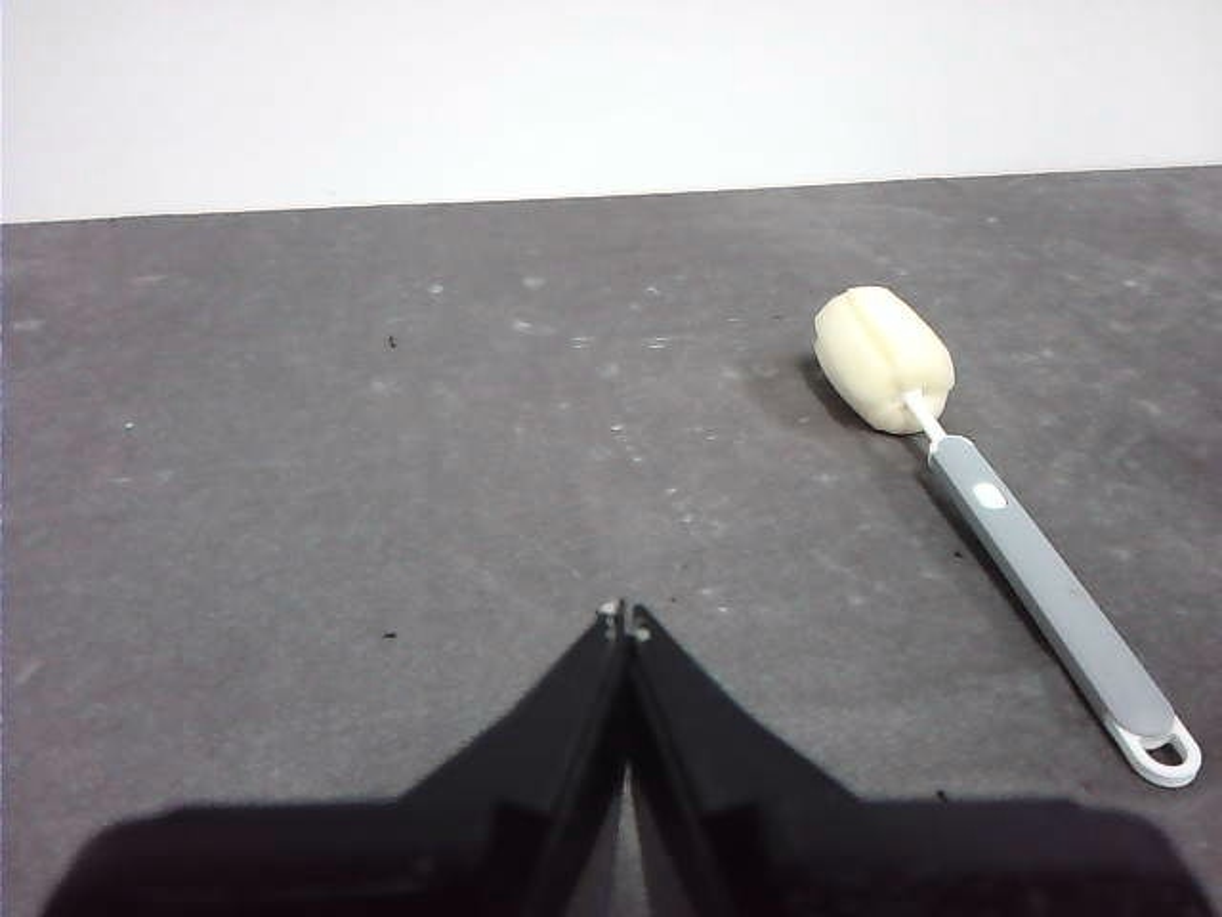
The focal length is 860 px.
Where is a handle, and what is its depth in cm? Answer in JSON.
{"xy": [1131, 705], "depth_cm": 26.1}
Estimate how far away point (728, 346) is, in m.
0.505
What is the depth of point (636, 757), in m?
0.111
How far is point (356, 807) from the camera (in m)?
0.058
